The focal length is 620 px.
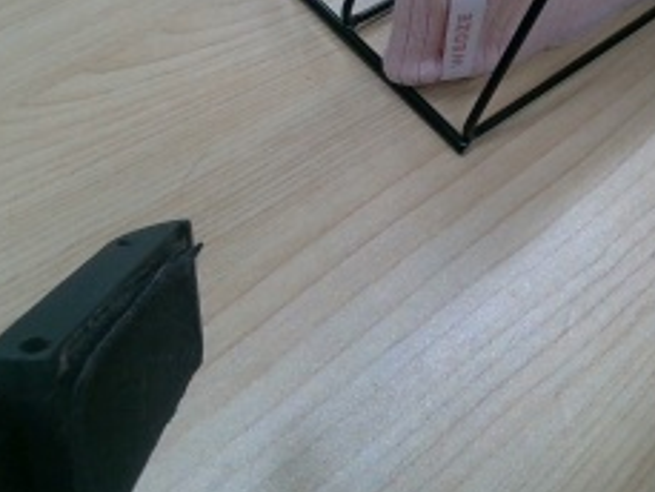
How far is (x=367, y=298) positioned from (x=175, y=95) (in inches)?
3.81

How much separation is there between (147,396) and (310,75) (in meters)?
0.148

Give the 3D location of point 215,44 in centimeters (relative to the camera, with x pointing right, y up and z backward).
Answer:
(-3.9, 7.1, -21.9)

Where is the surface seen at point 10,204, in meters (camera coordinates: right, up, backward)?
(-0.095, 0.013, -0.196)

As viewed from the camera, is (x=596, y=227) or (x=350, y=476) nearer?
(x=350, y=476)

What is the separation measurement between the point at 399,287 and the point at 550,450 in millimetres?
57

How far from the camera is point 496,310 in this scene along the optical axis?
16.8 cm

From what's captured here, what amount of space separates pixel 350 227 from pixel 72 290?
0.112 metres

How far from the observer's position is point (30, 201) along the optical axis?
196mm

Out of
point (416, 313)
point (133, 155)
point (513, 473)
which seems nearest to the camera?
point (513, 473)

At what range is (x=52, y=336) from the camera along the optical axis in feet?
0.222

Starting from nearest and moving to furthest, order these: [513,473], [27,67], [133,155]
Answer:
[513,473] < [133,155] < [27,67]

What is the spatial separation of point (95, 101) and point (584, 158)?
6.32 inches

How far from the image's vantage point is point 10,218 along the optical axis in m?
0.194

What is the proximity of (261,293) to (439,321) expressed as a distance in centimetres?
5.0

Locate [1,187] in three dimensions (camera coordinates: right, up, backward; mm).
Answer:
(-99, 18, -199)

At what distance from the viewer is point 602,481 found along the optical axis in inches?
5.78

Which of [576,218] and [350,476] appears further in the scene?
[576,218]

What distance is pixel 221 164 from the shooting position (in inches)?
7.74

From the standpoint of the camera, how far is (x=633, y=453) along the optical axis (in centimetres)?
14.9

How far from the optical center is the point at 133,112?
0.208 m

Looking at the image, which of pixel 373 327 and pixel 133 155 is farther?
pixel 133 155

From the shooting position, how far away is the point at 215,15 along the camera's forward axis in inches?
8.89
